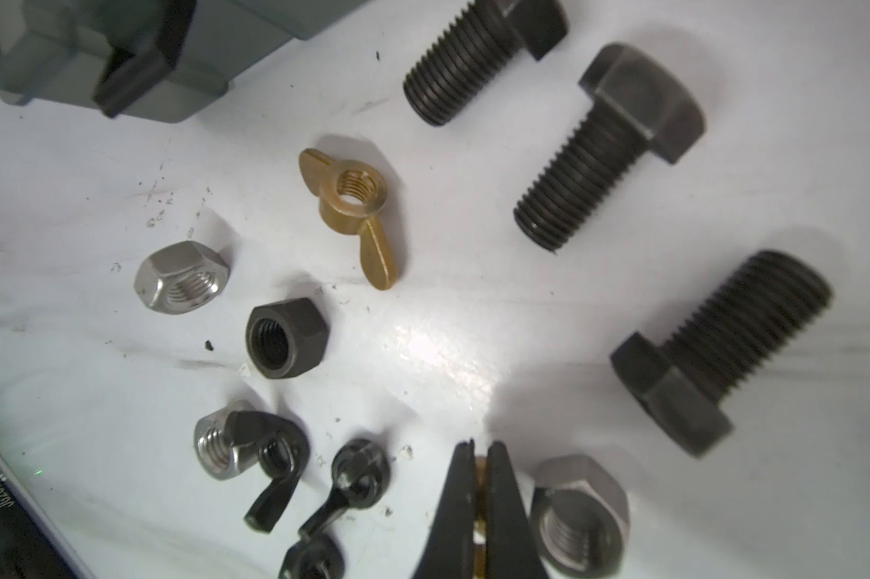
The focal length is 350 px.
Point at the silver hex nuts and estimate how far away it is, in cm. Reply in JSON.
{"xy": [180, 276], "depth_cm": 12.1}
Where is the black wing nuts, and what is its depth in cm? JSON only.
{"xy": [351, 481], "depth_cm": 11.2}
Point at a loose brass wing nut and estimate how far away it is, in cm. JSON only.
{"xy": [353, 215], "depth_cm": 9.8}
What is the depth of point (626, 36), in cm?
8.5
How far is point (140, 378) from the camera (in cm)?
16.6
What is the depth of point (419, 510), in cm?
11.9
